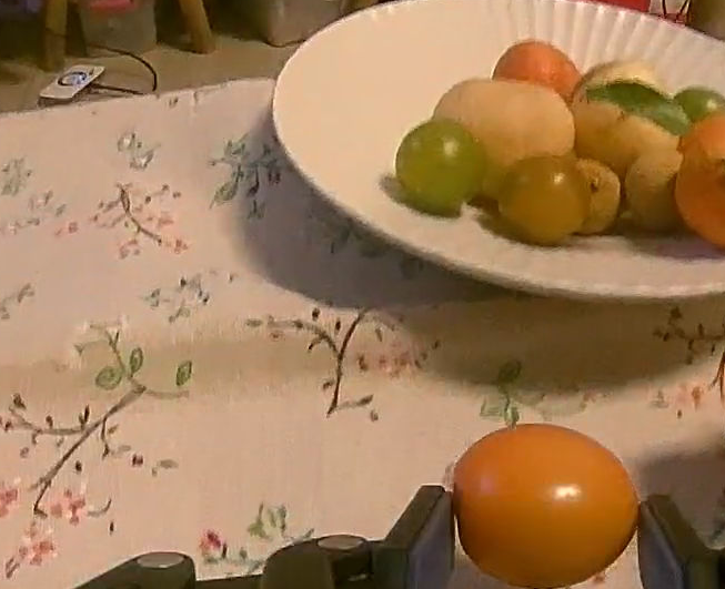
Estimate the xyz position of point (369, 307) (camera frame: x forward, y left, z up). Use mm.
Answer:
(248, -2, -4)

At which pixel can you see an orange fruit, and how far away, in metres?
(545,505), 0.139 metres

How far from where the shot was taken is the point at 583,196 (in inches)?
10.03

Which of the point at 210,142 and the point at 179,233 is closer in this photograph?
the point at 179,233

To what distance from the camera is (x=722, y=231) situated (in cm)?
23.5

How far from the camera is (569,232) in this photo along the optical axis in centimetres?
25.7

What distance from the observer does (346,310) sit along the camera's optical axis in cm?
24.7

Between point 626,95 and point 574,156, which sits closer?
point 626,95

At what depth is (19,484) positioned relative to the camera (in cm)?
20.9

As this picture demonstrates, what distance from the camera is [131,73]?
1.10 m

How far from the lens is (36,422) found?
0.22 metres

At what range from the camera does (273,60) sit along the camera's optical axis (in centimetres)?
112.4

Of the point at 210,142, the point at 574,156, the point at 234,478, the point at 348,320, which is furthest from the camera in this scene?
the point at 210,142

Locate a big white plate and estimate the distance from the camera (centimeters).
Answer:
[346,93], 31.0 centimeters

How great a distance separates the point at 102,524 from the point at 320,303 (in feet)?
0.31

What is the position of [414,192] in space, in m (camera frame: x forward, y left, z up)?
(0.259, -0.016, 0.032)

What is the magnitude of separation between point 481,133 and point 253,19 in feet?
3.22

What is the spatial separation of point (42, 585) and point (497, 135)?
0.643ft

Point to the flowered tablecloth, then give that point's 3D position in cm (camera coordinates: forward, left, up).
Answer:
(13, 361), at (23.4, 10.6, -1.9)

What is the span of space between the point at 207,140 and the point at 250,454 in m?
0.15
